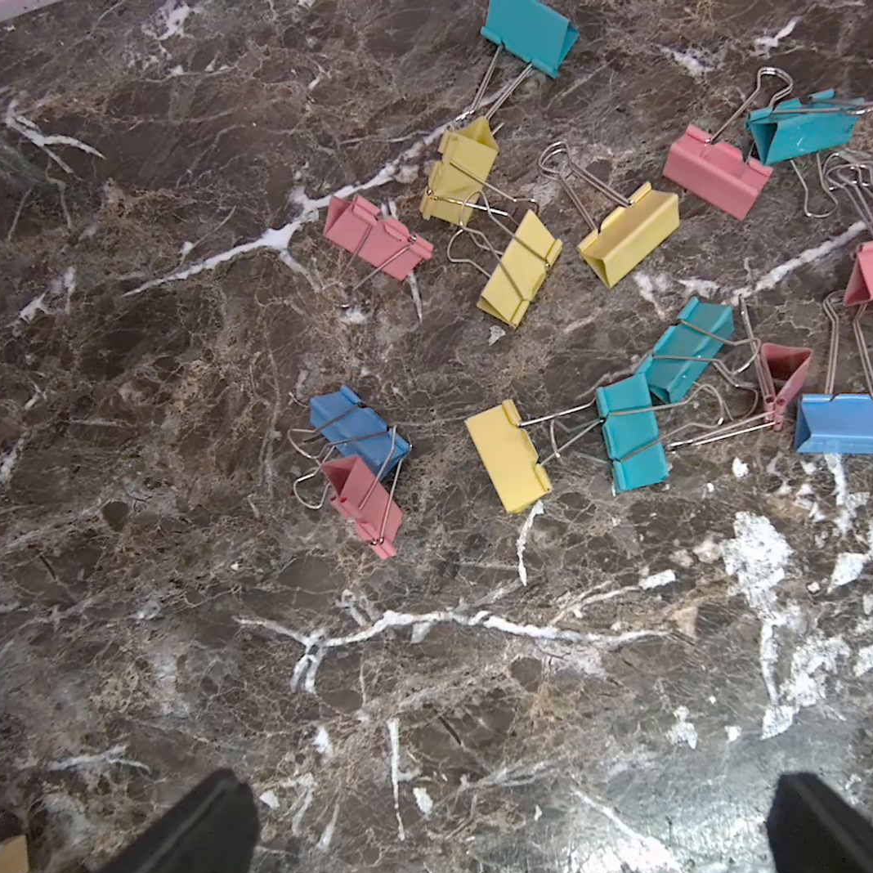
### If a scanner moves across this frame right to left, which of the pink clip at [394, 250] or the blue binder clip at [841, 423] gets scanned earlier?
the blue binder clip

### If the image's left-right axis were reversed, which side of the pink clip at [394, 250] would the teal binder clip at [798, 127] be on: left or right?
left

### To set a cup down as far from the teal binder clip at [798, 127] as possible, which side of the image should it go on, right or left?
left

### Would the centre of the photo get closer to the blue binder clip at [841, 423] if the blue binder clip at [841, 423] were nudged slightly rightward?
no

